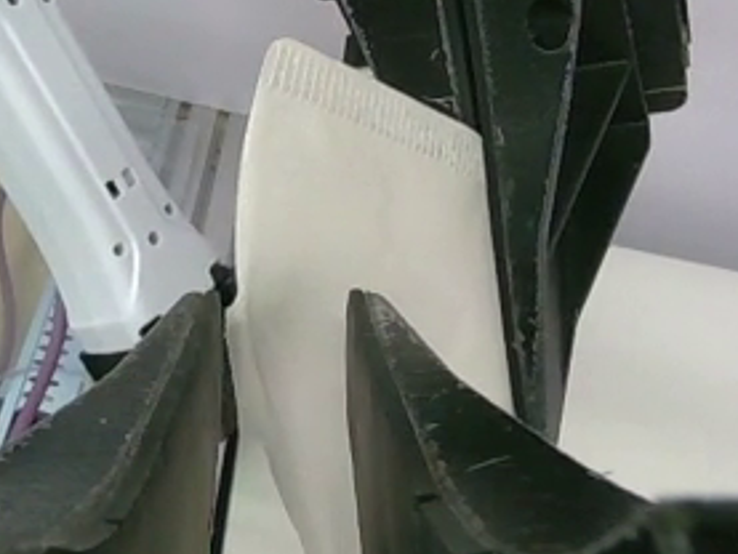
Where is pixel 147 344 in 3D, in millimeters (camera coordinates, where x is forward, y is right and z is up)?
(119, -25, -8)

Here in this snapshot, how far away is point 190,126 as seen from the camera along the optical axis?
2.526ft

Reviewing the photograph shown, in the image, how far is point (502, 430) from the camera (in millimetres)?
95

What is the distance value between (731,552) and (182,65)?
76.4 centimetres

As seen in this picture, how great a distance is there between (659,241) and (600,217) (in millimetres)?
666

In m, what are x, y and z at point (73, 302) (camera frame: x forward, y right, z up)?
(0.470, -0.135, -0.012)

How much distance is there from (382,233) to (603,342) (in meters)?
0.59

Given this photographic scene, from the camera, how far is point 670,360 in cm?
74.3

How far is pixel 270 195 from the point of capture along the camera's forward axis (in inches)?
6.00

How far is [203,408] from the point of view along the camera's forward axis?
0.12 meters

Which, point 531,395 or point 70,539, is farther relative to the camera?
point 531,395

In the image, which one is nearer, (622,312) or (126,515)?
(126,515)

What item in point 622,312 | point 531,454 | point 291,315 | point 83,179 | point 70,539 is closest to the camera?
point 70,539

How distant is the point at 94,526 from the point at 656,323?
0.73 m

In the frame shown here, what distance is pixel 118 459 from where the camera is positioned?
0.283 ft

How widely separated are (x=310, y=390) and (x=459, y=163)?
0.174ft

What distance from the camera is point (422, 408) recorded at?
9.9cm

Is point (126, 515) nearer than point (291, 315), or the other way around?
point (126, 515)

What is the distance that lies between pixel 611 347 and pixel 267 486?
271 mm

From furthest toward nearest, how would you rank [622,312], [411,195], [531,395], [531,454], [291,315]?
1. [622,312]
2. [531,395]
3. [411,195]
4. [291,315]
5. [531,454]

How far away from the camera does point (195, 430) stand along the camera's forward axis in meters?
0.11

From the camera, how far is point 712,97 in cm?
76.0

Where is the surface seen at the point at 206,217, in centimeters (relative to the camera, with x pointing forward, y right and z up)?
(71.7, -11.3, 4.2)
